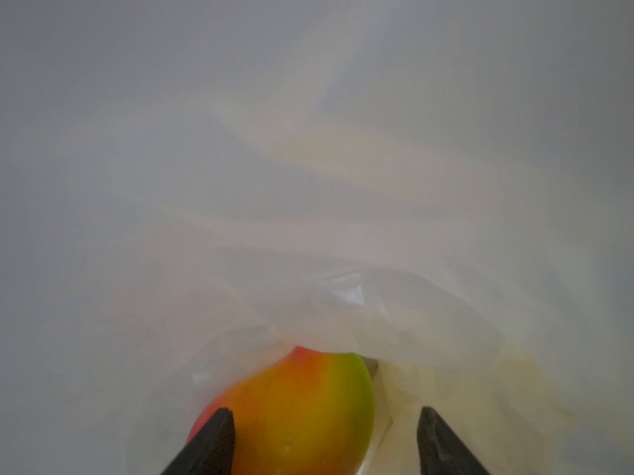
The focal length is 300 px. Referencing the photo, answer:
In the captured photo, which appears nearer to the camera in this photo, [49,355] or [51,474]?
[51,474]

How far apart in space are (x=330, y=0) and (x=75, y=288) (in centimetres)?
25.3

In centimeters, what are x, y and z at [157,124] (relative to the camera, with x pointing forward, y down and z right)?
(22.4, -7.7, -11.7)

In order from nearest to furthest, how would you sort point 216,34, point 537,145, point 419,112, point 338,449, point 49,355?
1. point 338,449
2. point 537,145
3. point 419,112
4. point 49,355
5. point 216,34

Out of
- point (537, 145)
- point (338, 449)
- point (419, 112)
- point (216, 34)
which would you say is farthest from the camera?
point (216, 34)

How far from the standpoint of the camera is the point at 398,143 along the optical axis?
16.9 centimetres

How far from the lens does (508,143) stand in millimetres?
152

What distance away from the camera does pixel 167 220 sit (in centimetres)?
19.6

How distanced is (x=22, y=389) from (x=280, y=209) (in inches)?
7.79

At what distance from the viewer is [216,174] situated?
0.651 feet

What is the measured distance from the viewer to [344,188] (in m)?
0.172

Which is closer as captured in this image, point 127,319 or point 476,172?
point 476,172

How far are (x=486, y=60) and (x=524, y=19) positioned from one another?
0.030 meters

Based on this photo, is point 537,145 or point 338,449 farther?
point 537,145

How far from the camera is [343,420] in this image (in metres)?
0.104

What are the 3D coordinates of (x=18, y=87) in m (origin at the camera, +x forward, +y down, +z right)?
(0.269, -0.123, -0.261)

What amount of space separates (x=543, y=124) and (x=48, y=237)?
32.2 cm

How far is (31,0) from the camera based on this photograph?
290 millimetres

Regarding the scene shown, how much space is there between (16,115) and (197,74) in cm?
17.3

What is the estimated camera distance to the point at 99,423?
166 mm

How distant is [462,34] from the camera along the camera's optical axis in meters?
0.177

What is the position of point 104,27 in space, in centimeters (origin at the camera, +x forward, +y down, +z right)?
(26.1, -16.6, -18.0)

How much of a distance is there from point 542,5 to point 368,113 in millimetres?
109
